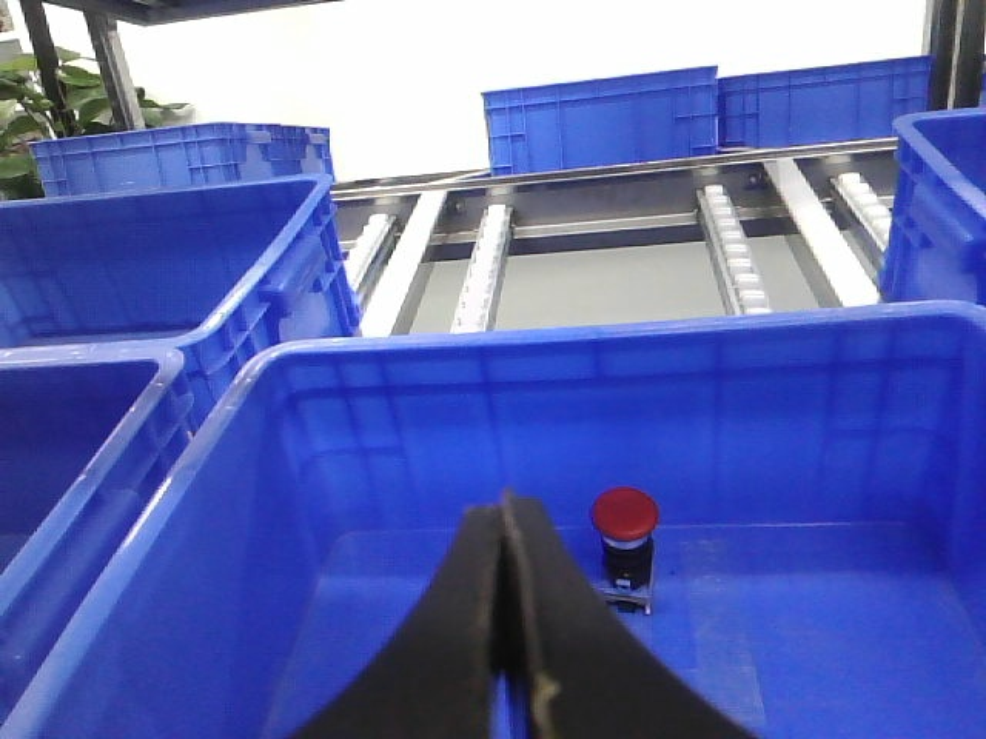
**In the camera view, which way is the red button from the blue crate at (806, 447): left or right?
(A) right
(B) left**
B

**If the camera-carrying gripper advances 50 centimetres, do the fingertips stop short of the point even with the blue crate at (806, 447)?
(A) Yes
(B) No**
B

